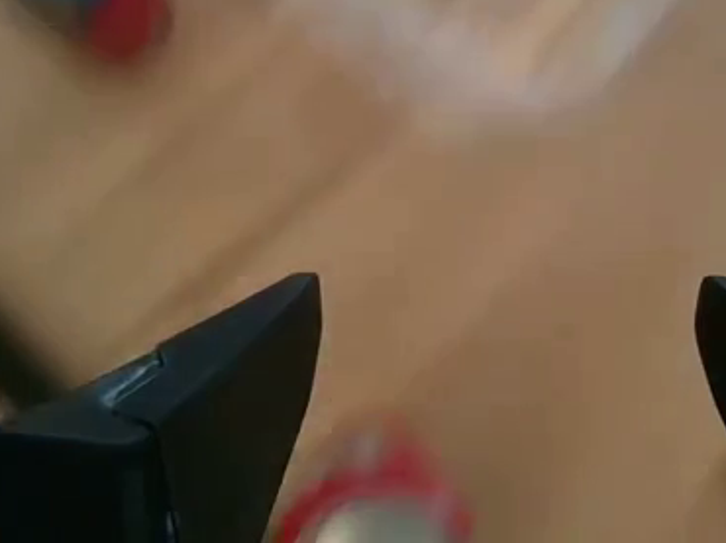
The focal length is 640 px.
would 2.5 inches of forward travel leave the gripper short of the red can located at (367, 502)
yep
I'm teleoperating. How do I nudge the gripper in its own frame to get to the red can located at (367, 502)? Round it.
left 4 centimetres / down 18 centimetres / forward 14 centimetres
